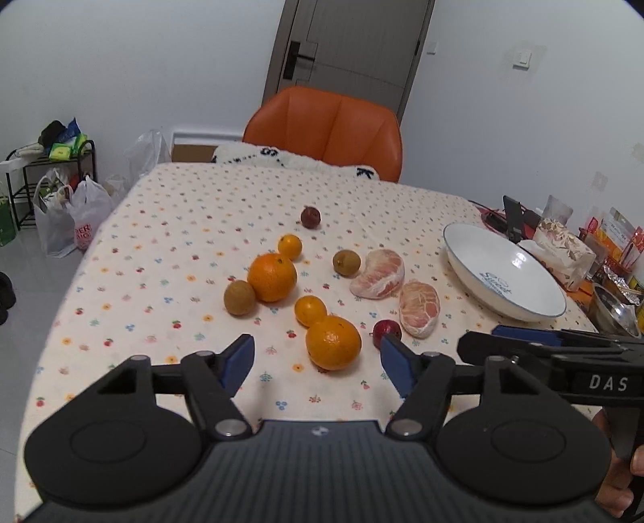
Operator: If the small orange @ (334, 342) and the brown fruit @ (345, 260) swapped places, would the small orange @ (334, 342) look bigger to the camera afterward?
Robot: no
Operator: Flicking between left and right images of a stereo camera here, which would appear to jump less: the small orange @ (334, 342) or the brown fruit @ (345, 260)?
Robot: the brown fruit
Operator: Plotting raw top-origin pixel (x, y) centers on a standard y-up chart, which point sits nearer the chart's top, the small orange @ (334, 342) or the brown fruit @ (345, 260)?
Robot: the small orange
